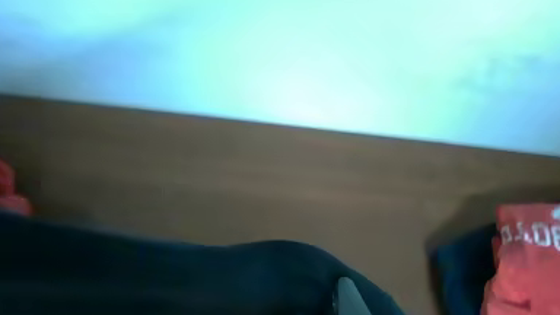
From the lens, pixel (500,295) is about 20.5 inches away.
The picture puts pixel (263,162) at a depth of 30.4 inches.
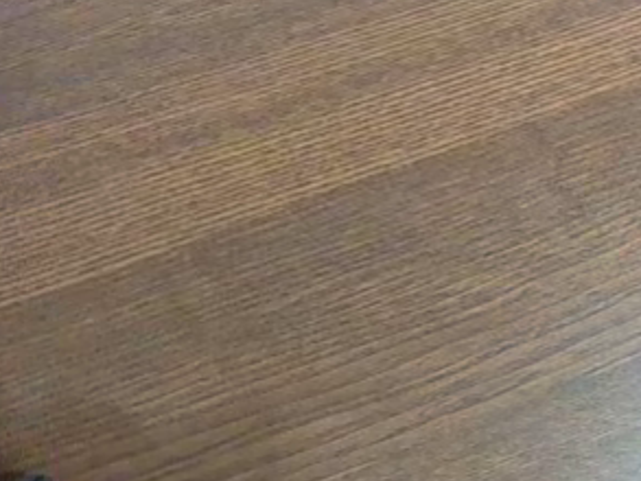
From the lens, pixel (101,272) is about 11.2 inches away.
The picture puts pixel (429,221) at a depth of 11.1 inches.
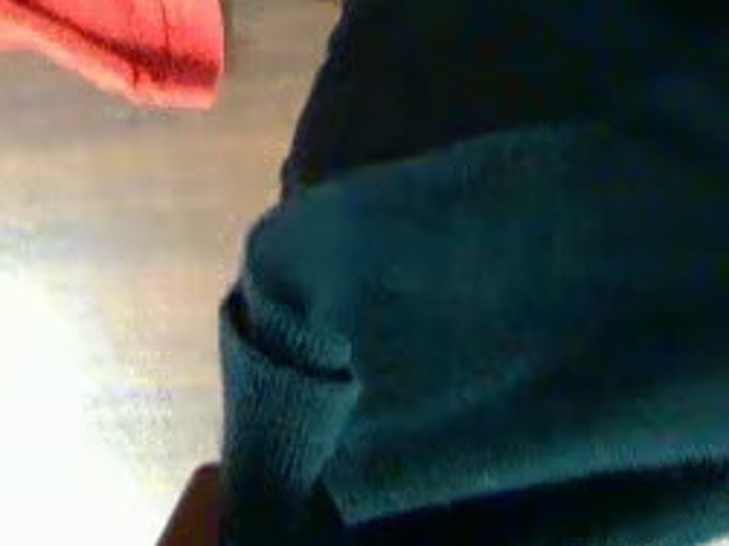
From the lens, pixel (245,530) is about 3.2 inches away.
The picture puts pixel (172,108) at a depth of 12.1 inches.
